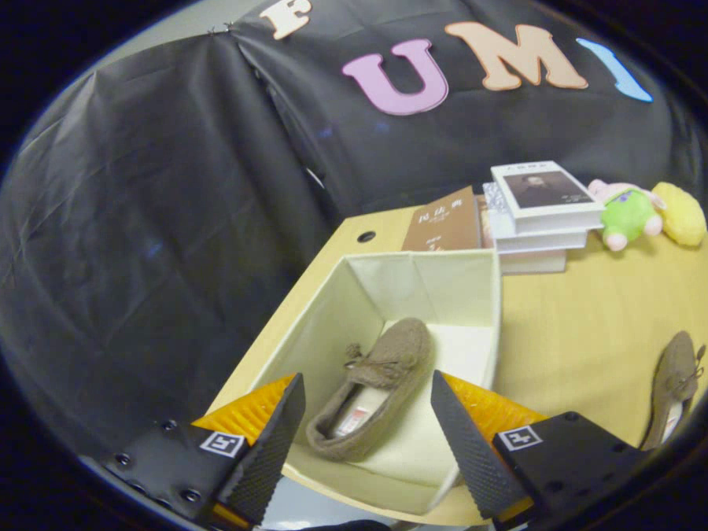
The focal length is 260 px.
Question: Tell me if the open cream fabric storage box @ (333, 317) is nearer to the camera than 500mm.
Answer: Yes.

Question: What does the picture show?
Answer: A gripper's two jaws reach toward a cream box holding a brown shoe on a wooden table.

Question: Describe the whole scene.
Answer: A light wooden table holds an open cream box with a brown slip-on shoe inside, and a similar shoe lies on the table to the right. Behind the box are some books and colourful plush toys, with large coloured letters on a black curtain in the background. Two black and orange gripper jaws are in the foreground.

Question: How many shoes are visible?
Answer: There are two shoes visible.

